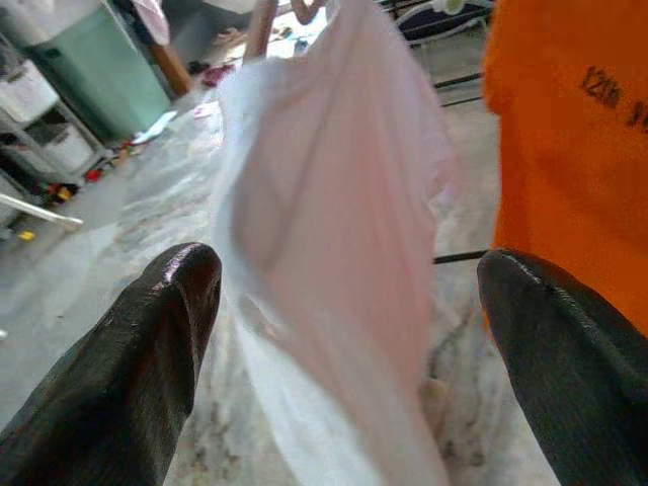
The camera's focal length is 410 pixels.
From the lens, the spot at pixel 512,347 is about 3.5 in away.
Compared with the spot at pixel 520,263, the spot at pixel 225,385 is farther from the lens by 34.6 in.
The spot at pixel 507,309 has a depth from the camera of 3.5 in.
In the depth comparison of the spot at pixel 297,122 and the spot at pixel 160,467, the closer one is the spot at pixel 160,467.
Looking through the camera, the spot at pixel 601,71 is about 12.3 in away.
The straight-line distance between the spot at pixel 520,263 and the spot at pixel 507,309 is 0.4 in.
